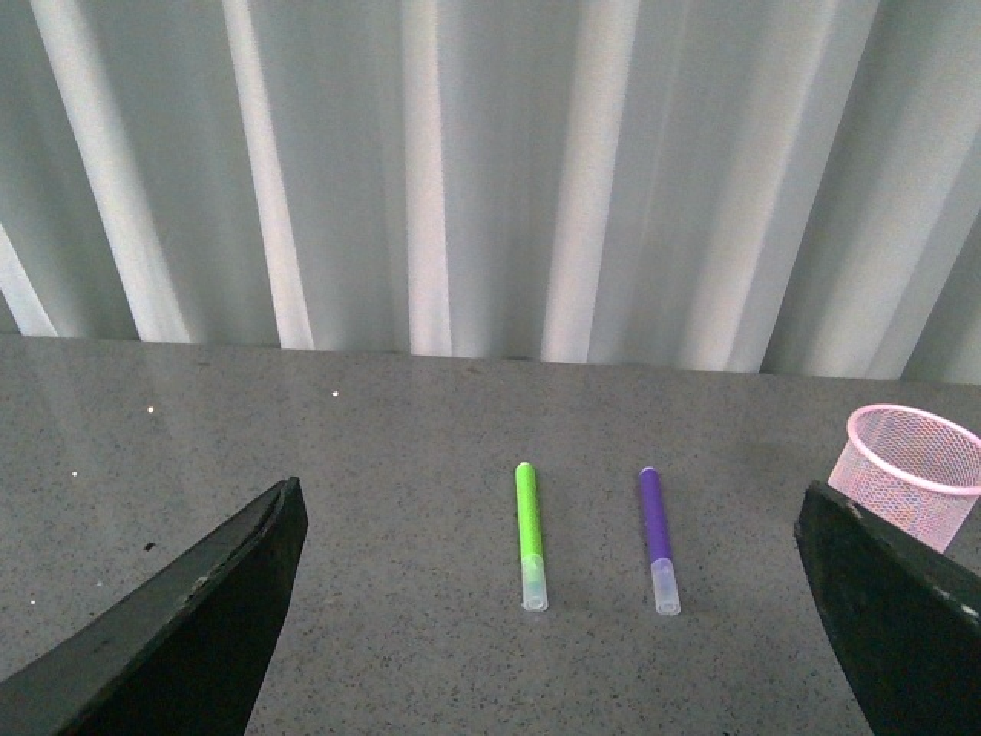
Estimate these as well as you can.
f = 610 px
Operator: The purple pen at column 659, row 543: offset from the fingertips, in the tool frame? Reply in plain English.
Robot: The TCP reaches the purple pen at column 659, row 543 after a tool-frame translation of 4.4 inches to the right, 9.9 inches down and 9.5 inches forward.
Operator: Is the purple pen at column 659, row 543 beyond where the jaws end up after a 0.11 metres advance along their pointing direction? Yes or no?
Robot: Yes
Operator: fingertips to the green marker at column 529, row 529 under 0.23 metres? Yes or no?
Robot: No
